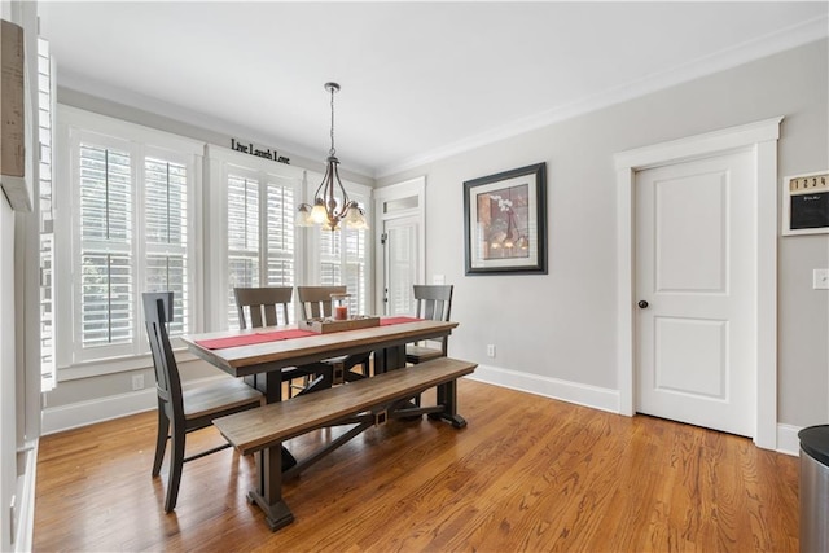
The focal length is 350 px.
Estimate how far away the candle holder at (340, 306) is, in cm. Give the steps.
Edge pixels: (340, 293), (341, 320)
Real size ≈ 21.1 cm
Size in pixels = √((341 − 340)² + (320 − 293)²) = 27 px
Distance from the camera = focal length × real size / size in pixels = 350 × 21.1 / 27 = 273.5 cm
